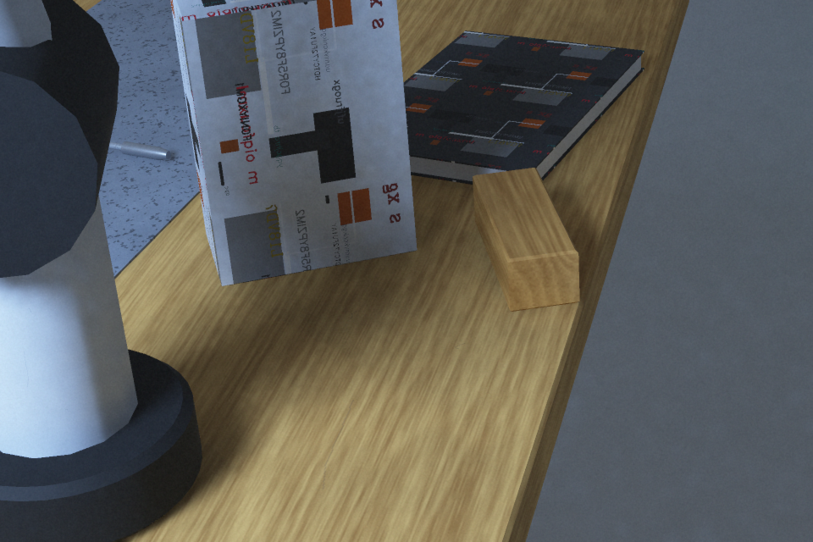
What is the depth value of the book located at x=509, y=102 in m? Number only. 0.982
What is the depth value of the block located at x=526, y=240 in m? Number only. 0.794
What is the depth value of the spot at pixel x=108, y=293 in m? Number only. 0.647
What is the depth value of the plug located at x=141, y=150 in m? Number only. 0.975
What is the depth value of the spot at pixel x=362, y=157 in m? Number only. 0.821
